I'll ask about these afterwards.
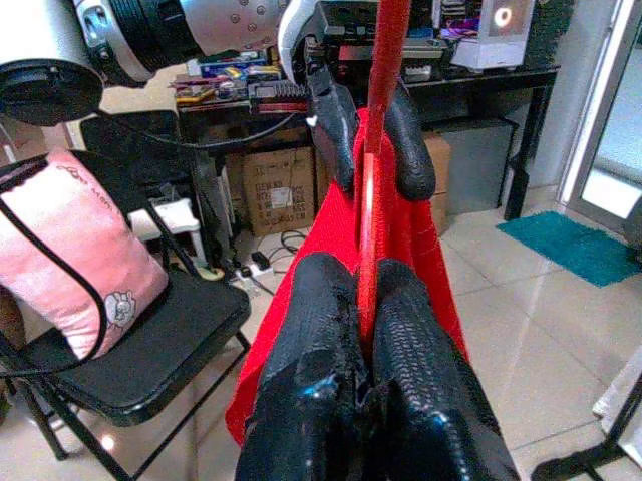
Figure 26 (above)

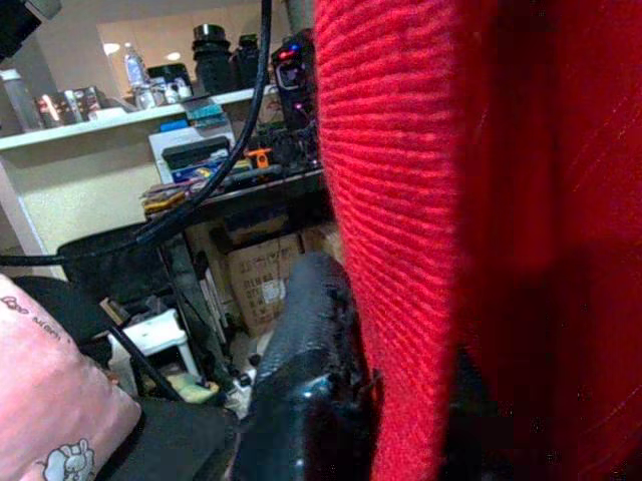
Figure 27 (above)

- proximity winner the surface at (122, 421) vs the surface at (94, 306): surface at (122, 421)
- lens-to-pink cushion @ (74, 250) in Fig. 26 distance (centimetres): 78
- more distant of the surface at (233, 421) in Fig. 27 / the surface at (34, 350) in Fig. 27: surface at (233, 421) in Fig. 27
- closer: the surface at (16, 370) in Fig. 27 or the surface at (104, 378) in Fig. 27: surface at (16, 370) in Fig. 27
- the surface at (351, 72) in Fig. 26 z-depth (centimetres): 20
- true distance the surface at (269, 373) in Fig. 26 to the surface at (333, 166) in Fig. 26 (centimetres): 12
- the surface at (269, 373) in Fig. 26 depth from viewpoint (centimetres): 6
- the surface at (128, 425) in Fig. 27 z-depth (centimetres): 79
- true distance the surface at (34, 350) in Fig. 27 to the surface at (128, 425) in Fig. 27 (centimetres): 24
